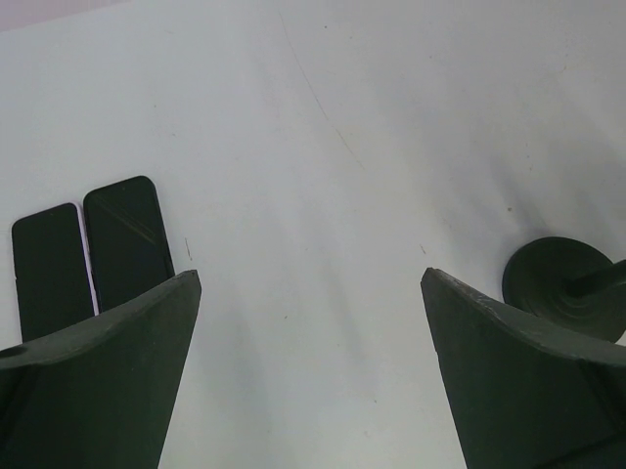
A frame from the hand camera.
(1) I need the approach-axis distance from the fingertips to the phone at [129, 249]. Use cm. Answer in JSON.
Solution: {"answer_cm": 15.6}
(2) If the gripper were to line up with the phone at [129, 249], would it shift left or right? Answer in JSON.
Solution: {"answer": "left"}
